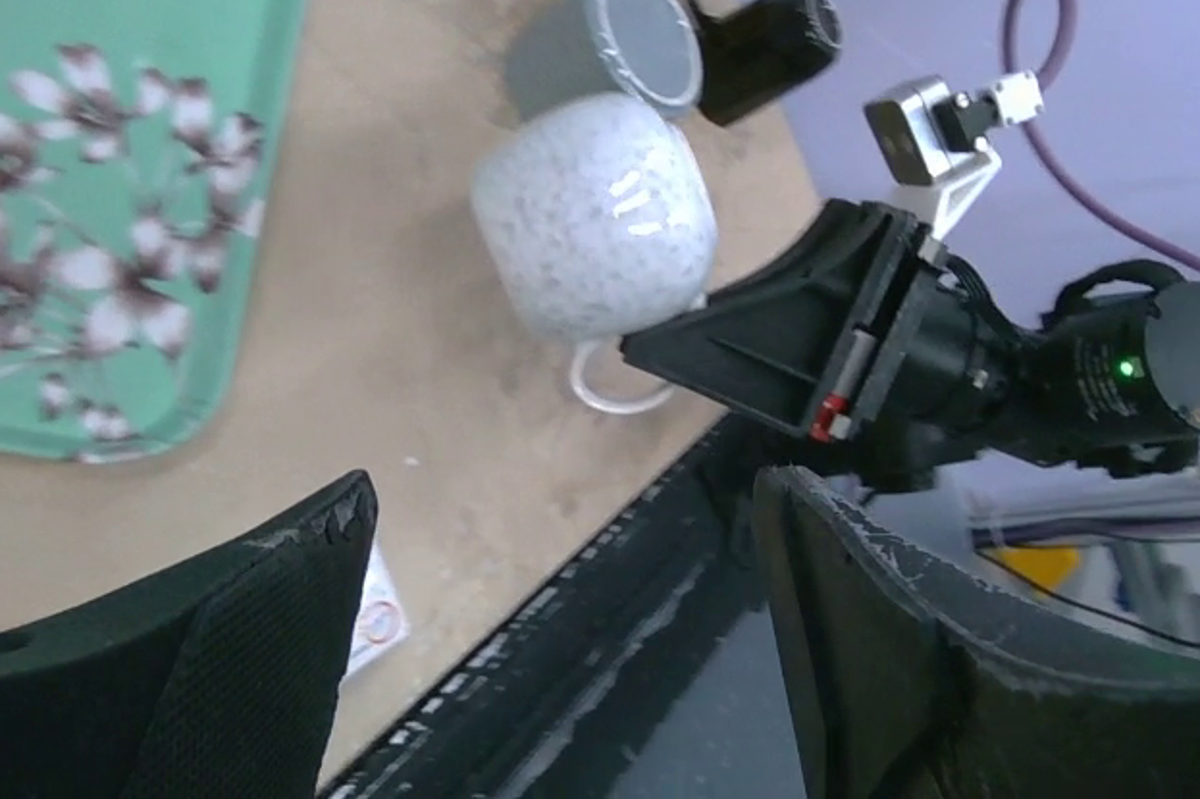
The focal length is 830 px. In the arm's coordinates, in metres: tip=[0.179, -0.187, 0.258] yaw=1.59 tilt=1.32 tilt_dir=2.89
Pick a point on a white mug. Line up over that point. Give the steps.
White mug: pixel (592, 210)
Going straight down, the gripper lands at: (118, 574)
Gap right in the picture ≈ 0.087 m
Gap up in the picture ≈ 0.128 m
Picture right, in the arm's axes = (cos(yaw), sin(yaw)) = (cos(1.59), sin(1.59)) = (-0.019, 1.000)
Picture up, in the arm's axes = (-sin(yaw), cos(yaw)) = (-1.000, -0.019)
Move = gap right * picture right + gap up * picture up = 0.087 * (-0.019, 1.000) + 0.128 * (-1.000, -0.019) = (-0.130, 0.085) m
Goal = tip + move = (0.179, -0.187) + (-0.130, 0.085) = (0.049, -0.102) m
Distance to move = sqrt((-0.130)^2 + 0.085^2) = 0.155 m
Lined up already (within 0.02 m)? 0.155 >= 0.02, so no
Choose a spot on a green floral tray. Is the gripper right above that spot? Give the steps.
Green floral tray: pixel (49, 33)
Going straight down, the gripper lands at: (118, 574)
Gap right in the picture ≈ -0.069 m
Gap up in the picture ≈ 0.203 m
Picture right, in the arm's axes = (cos(yaw), sin(yaw)) = (cos(1.59), sin(1.59)) = (-0.019, 1.000)
Picture up, in the arm's axes = (-sin(yaw), cos(yaw)) = (-1.000, -0.019)
Move = gap right * picture right + gap up * picture up = -0.069 * (-0.019, 1.000) + 0.203 * (-1.000, -0.019) = (-0.202, -0.073) m
Goal = tip + move = (0.179, -0.187) + (-0.202, -0.073) = (-0.023, -0.260) m
Distance to move = sqrt((-0.202)^2 + (-0.073)^2) = 0.215 m
Lined up (within 0.02 m)? 0.215 >= 0.02, so no
